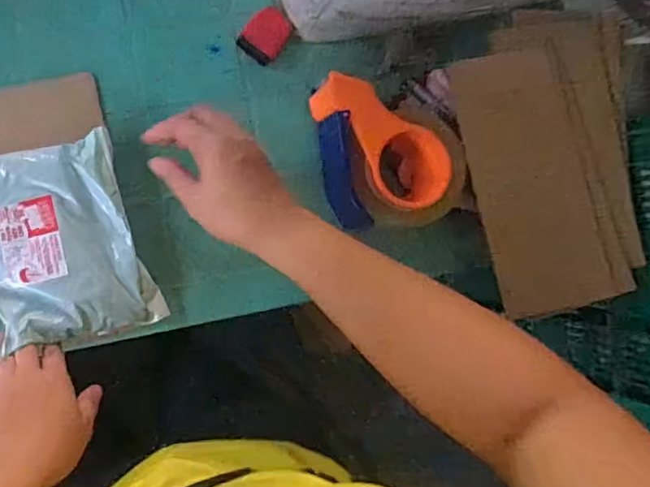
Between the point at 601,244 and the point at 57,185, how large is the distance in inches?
21.21

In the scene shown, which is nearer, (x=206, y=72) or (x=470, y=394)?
(x=470, y=394)

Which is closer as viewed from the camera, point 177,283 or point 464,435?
point 464,435

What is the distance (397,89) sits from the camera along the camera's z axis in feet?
2.053

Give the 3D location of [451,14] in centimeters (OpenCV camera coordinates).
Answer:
(11.5, -22.1, 56.5)

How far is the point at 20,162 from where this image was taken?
0.463m

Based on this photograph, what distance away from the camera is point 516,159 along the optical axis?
0.653 metres

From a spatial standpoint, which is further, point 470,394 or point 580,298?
point 580,298

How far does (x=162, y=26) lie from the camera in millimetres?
531

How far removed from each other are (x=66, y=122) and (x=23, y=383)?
0.790ft

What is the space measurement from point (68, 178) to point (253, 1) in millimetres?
262

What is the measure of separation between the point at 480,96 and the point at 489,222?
0.454 ft

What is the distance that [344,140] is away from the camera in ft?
1.825

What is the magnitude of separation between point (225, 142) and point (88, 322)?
21.2 cm

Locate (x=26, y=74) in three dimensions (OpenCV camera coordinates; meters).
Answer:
(-0.293, -0.168, 0.496)

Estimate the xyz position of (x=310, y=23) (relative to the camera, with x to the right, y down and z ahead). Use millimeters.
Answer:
(-16, -221, 558)

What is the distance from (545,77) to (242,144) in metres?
0.362

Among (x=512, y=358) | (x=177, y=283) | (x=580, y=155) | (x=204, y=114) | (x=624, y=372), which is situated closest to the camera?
(x=512, y=358)

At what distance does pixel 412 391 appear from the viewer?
0.410 meters

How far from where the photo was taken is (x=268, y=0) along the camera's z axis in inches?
22.22

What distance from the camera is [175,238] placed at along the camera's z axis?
54.4cm

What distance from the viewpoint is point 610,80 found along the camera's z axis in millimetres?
663

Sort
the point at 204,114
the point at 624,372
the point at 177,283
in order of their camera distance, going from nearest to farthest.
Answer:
the point at 204,114
the point at 177,283
the point at 624,372
